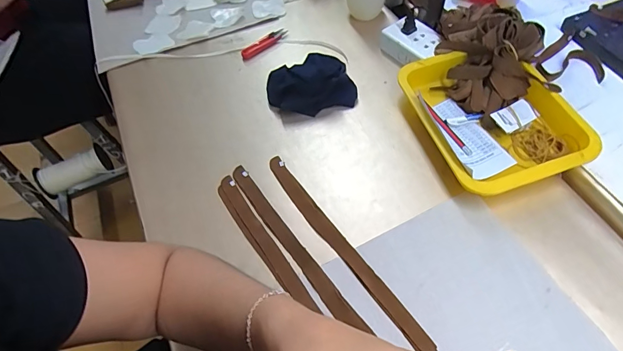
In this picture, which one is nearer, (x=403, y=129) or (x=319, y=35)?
(x=403, y=129)

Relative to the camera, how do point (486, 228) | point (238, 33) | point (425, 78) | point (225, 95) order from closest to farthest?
1. point (486, 228)
2. point (425, 78)
3. point (225, 95)
4. point (238, 33)

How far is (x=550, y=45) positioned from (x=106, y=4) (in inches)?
33.55

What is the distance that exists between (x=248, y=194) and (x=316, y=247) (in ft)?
0.401

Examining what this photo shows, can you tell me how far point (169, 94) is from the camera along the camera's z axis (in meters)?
0.670

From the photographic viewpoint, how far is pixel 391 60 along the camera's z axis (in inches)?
25.46

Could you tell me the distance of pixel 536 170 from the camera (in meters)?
0.447

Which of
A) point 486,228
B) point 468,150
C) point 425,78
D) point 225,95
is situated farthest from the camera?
point 225,95

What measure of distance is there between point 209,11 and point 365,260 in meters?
0.603

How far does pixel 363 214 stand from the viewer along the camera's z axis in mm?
482

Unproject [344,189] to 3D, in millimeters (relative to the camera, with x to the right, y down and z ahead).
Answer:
(46, 19, 510)

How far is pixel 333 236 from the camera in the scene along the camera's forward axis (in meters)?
0.466

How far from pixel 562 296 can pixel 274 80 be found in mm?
494

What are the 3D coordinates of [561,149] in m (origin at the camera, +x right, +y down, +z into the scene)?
(0.347, -0.037, 0.494)

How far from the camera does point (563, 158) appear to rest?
45.0 centimetres

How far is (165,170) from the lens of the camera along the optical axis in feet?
1.859

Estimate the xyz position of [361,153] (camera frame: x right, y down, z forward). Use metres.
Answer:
(0.074, -0.031, 0.545)

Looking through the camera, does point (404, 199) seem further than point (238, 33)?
No

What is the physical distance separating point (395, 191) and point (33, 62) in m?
0.843

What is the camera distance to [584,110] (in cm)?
53.6

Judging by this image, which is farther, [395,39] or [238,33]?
[238,33]

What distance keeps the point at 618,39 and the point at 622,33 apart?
1.6 cm

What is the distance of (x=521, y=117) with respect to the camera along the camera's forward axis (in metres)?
0.505
